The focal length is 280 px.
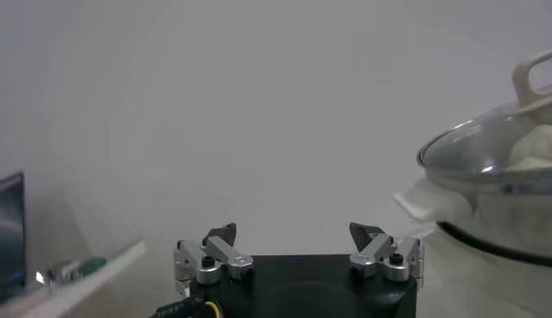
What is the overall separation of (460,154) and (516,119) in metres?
0.09

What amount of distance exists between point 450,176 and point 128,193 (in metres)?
0.67

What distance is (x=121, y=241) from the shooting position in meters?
0.70

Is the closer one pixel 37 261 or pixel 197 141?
pixel 197 141

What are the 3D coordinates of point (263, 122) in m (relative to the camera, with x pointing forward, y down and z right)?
(0.613, -0.085, -0.033)

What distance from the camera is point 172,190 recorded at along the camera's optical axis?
662 millimetres

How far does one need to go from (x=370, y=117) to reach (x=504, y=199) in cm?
39.4

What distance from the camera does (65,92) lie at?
66.8cm

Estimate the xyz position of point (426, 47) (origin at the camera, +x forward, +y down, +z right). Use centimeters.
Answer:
(55.1, -22.4, 29.0)

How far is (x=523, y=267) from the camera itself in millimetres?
215

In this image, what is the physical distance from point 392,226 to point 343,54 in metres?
0.38

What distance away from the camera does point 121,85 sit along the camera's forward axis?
647 millimetres

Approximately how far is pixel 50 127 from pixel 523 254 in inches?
35.22

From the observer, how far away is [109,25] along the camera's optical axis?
24.88 inches

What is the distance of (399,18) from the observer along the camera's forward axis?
1.808ft

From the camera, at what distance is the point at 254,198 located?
25.15 inches

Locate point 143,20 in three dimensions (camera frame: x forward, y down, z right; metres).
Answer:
(0.620, -0.311, -0.299)

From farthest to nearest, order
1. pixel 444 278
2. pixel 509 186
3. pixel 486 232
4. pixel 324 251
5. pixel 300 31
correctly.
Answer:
pixel 324 251
pixel 300 31
pixel 444 278
pixel 486 232
pixel 509 186

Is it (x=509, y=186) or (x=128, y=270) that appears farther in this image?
(x=128, y=270)

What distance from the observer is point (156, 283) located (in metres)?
0.70

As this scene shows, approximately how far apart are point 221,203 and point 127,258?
0.707 feet

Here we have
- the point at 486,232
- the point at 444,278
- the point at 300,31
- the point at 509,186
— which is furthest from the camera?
the point at 300,31

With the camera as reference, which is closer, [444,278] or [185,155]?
[444,278]
